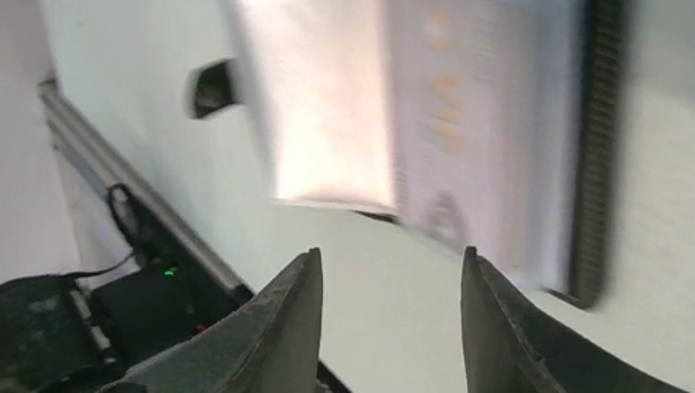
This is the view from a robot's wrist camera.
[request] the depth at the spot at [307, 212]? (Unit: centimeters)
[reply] Along the camera's viewing axis, the spot at [307, 212] is 32.9 centimeters out.
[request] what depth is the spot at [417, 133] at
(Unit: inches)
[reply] In this image, the depth of the spot at [417, 133] is roughly 8.6 inches.
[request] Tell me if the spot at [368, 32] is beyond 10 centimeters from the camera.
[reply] yes
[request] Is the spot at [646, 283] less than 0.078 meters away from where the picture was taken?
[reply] no
